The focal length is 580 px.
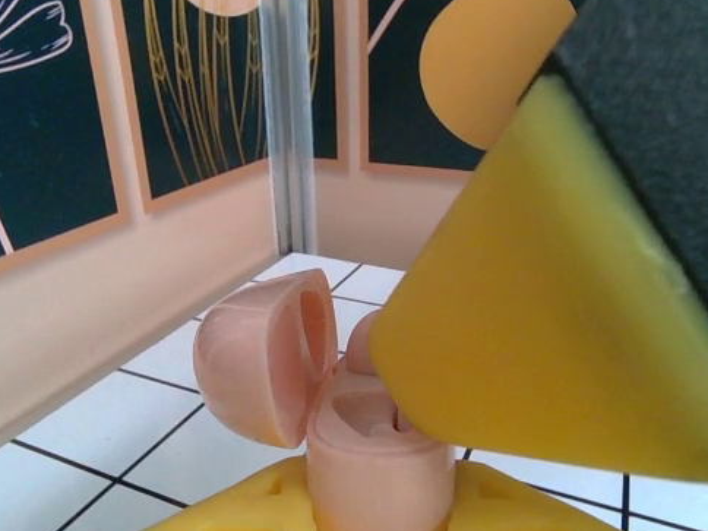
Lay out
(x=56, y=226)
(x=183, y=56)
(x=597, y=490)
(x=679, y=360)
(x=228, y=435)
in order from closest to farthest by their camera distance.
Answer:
(x=679, y=360)
(x=597, y=490)
(x=228, y=435)
(x=56, y=226)
(x=183, y=56)

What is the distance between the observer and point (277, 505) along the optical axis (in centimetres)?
7.7

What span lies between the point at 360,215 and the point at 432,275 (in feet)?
2.306

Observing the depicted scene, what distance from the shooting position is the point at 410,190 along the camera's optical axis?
71.5 cm

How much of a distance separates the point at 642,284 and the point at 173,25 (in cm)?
59.4

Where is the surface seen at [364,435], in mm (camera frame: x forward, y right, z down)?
(77, 2, 23)

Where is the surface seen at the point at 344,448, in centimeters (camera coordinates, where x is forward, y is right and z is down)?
(7.3, -0.1, 2.3)

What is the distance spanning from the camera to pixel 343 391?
0.277 ft

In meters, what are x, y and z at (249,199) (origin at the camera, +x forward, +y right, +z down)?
(0.712, -0.127, -0.080)

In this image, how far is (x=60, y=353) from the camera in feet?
1.601

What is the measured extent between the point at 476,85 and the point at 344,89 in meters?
0.161

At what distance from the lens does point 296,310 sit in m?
0.093

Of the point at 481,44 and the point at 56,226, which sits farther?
the point at 481,44

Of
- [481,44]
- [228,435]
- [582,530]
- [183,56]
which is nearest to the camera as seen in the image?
[582,530]

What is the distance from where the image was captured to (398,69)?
671mm

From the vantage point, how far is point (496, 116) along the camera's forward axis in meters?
0.643

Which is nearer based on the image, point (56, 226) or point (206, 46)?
point (56, 226)

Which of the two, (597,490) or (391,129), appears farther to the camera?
(391,129)

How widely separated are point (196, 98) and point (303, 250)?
0.262 meters

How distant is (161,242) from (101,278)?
0.263 ft

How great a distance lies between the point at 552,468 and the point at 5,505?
0.344 m

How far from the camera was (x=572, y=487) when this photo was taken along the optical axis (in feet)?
1.169

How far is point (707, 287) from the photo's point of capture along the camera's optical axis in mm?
40
